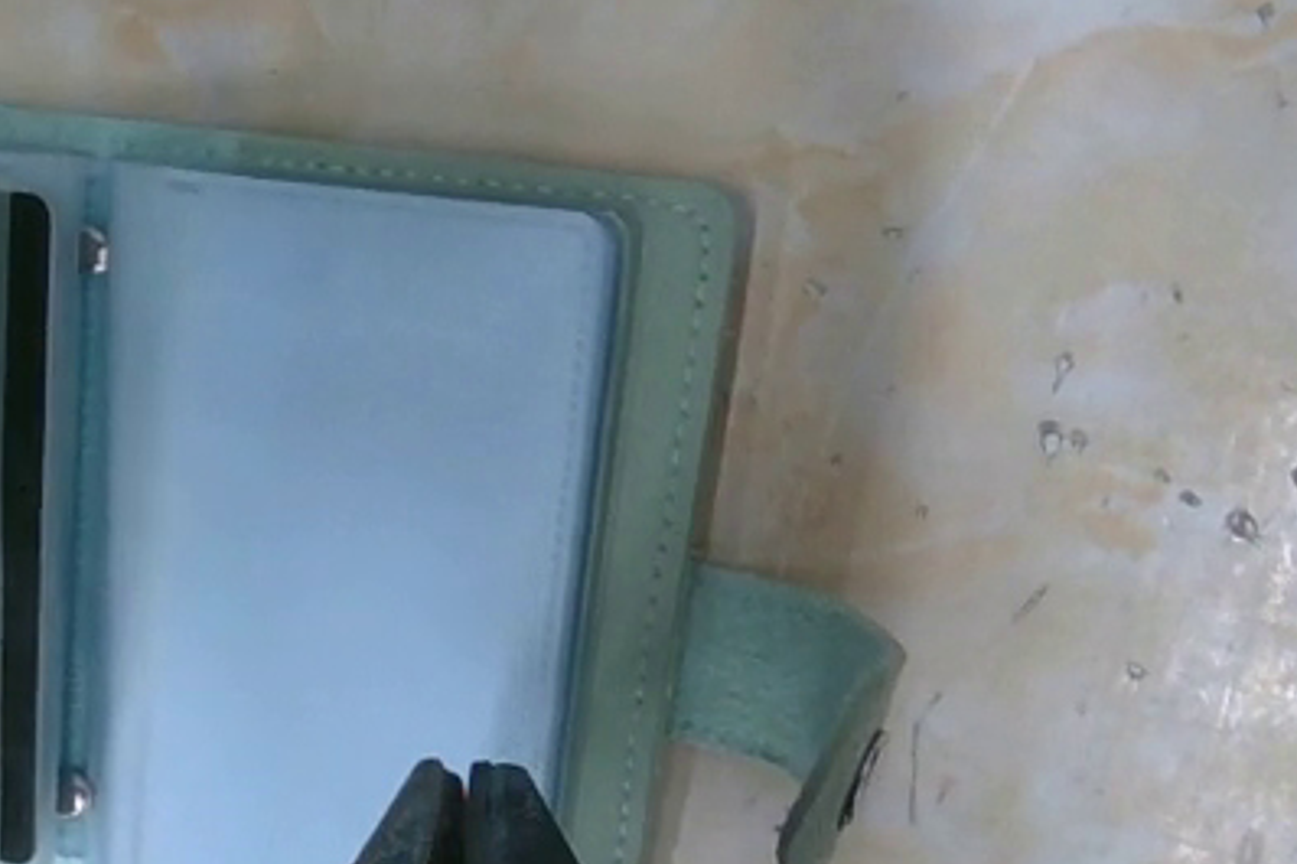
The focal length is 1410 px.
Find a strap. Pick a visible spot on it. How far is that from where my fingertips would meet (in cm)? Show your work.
Where the fingertips would meet: pixel (474, 791), depth: about 14.9 cm
Strap: pixel (793, 666), depth: about 16.1 cm
Ahead = object depth - fingertip depth = 16.1 - 14.9 = 1.2 cm
Right of the fingertips: about 3.6 cm
Down from the fingertips: about -1.2 cm
Distance = sqrt(ahead^2 + right^2 + down^2) = sqrt(1.2^2 + 3.6^2 + (-1.2)^2) = 4.0 cm
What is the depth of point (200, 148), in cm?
16.8
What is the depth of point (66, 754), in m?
0.18
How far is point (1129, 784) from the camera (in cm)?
15.3
